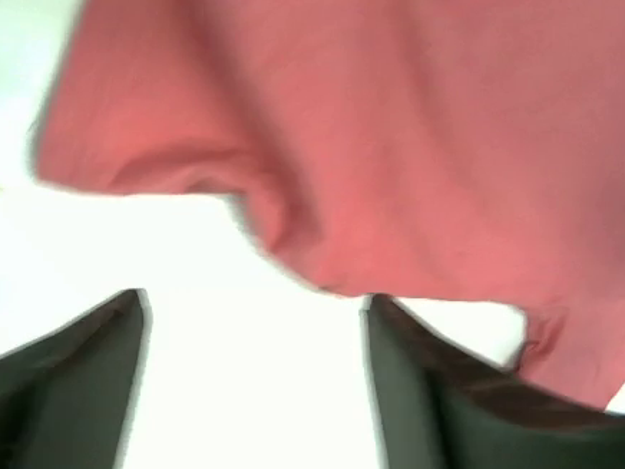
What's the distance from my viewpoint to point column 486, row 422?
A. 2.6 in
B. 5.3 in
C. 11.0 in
A
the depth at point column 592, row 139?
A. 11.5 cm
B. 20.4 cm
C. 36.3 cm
C
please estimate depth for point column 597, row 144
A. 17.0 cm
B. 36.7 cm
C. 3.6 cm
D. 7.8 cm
B
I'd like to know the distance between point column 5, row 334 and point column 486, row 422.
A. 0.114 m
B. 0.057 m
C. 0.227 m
C
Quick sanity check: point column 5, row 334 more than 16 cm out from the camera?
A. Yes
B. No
A
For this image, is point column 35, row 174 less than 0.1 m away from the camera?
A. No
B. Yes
A
